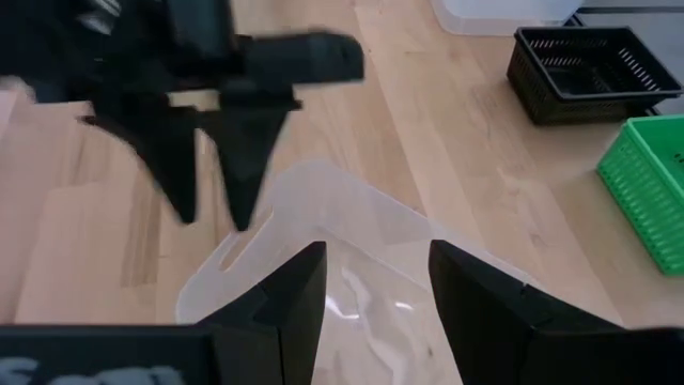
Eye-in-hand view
> The green basket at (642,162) sits on which side of the fingers, left or right?
right
> What forward distance along the approach axis separates the fingertips from the green basket in inches?
8.2
